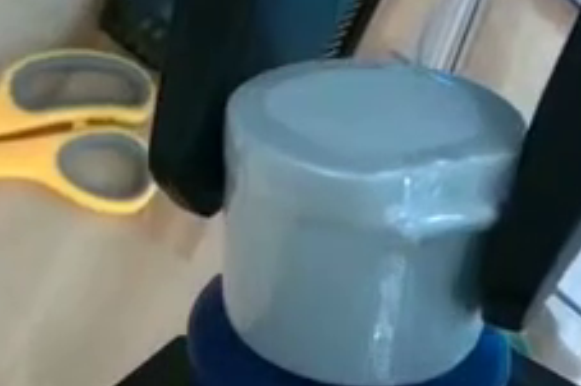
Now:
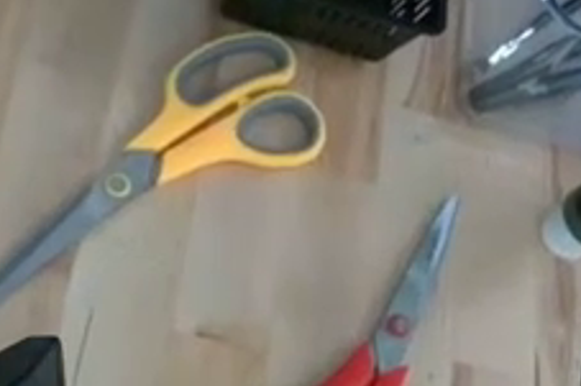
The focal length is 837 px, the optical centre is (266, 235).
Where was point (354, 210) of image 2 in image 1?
[153, 281]
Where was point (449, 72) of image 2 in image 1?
hidden
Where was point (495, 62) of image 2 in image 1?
hidden
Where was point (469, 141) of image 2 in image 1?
hidden
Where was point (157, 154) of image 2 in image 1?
out of view
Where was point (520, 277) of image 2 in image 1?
out of view
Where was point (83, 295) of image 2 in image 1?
out of view
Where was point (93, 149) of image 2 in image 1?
out of view
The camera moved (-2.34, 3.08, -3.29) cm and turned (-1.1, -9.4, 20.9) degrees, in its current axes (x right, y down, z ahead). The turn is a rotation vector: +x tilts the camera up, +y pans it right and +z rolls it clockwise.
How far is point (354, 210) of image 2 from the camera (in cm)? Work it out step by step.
In image 1: (153, 281)
Lens distortion: small
Without the rotation = (153, 281) rotated by (1.1, 9.4, -20.9) degrees = (309, 277)
Disparity in y = 277 - 210 = 67 px
Pixels from centre = 277 - 235 = 42 px
Depth = (focal length · move down - pixels from centre · move ahead) / disparity = (837 · 3.08 - 42 · (-3.29)) / 67 = (2577.96 - (-138.18)) / 67 = 2716.14 / 67 = 40.5 cm
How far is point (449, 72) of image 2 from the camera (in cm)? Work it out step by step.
In image 1: hidden, so can't triangulate
Estimated depth ≈ 44.7 cm
